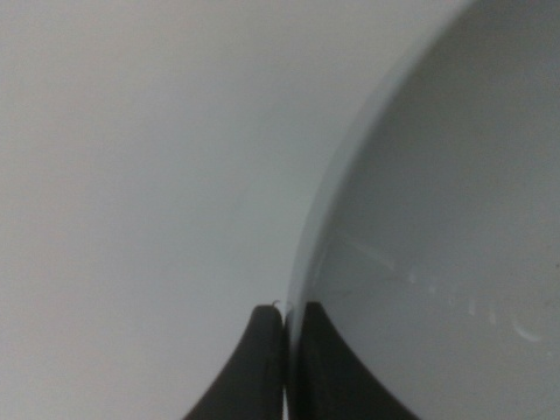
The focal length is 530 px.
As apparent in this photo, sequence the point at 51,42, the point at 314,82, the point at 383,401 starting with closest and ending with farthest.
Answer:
the point at 383,401, the point at 51,42, the point at 314,82

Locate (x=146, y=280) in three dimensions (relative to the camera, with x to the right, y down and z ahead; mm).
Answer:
(-61, 32, 242)

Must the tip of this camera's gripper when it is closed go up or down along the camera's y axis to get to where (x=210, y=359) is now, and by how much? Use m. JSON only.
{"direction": "down", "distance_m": 0.040}

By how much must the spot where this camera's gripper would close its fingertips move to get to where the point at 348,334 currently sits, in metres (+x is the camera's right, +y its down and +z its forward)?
(0.015, 0.000, 0.013)

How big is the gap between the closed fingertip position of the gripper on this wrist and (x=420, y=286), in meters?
0.039

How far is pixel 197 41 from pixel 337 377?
0.191m

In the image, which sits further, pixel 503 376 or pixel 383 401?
pixel 503 376

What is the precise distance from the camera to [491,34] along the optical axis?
5.01 inches

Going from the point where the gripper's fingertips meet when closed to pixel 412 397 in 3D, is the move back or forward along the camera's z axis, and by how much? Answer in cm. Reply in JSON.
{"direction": "forward", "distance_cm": 2.3}

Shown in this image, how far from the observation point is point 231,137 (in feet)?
0.805

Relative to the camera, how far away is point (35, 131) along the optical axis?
0.743 feet

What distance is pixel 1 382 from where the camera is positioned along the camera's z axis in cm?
23.1

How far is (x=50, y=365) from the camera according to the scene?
235mm

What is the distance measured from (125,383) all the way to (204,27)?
0.547 feet

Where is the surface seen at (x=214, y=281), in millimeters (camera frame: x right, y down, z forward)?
(-31, 34, 249)

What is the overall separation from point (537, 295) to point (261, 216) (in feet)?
0.438

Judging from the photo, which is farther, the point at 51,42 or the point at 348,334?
the point at 51,42

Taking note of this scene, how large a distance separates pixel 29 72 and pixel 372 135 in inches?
6.55

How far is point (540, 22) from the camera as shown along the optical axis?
0.421ft

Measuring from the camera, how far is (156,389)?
0.247 m

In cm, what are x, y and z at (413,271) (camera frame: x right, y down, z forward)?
(3.4, 1.6, 13.5)

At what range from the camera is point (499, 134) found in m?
0.133

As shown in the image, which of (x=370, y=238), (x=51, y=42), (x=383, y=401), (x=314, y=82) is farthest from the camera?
(x=314, y=82)

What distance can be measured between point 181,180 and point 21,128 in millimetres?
70

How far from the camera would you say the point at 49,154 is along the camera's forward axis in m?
0.228

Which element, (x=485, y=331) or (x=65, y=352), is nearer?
(x=485, y=331)

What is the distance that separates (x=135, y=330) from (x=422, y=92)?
17.5cm
